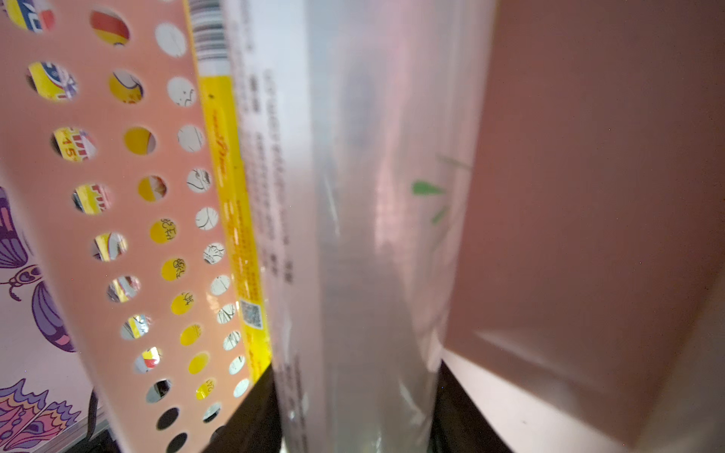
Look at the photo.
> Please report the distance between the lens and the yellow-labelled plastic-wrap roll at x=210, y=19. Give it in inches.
2.7 in
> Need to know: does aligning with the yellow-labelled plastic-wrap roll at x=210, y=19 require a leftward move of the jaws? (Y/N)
Y
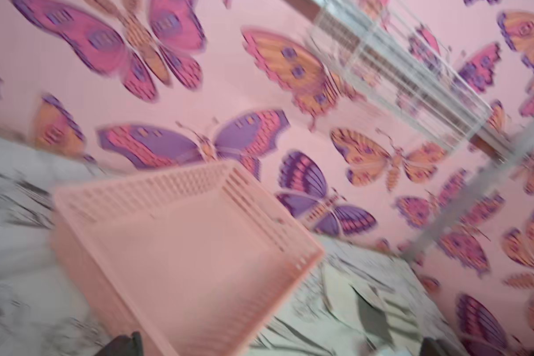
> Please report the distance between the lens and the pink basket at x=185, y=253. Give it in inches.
17.9 in
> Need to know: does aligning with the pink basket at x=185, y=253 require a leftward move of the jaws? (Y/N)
Y
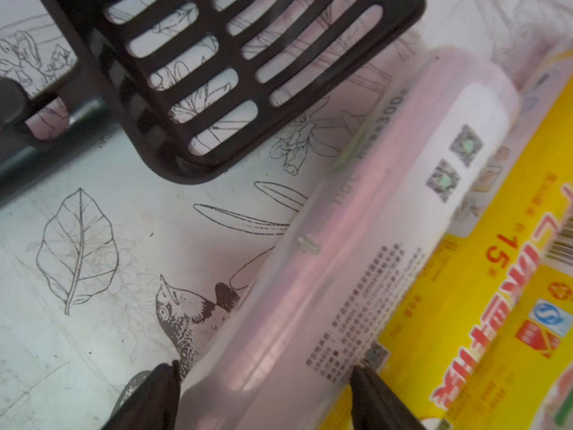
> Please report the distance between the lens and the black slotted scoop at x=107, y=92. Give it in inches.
3.9 in
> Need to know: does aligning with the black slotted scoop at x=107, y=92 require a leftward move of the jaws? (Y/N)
Y
